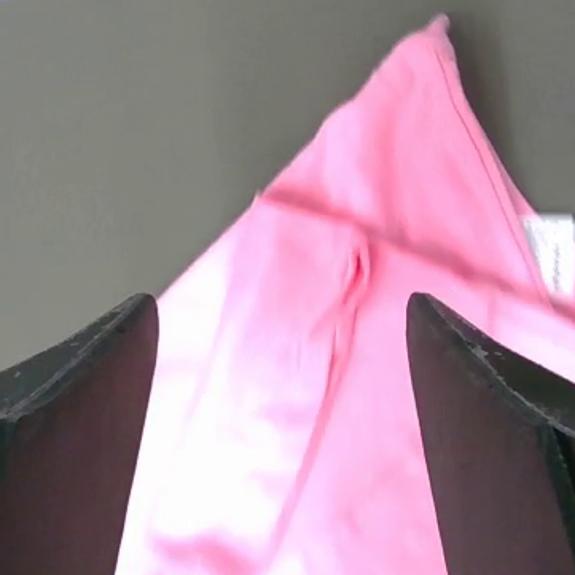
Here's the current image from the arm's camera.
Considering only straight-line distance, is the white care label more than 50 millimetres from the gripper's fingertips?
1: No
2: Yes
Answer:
2
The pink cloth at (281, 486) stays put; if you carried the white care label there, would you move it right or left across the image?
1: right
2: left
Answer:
2
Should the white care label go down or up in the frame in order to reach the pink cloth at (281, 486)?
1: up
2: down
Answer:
2
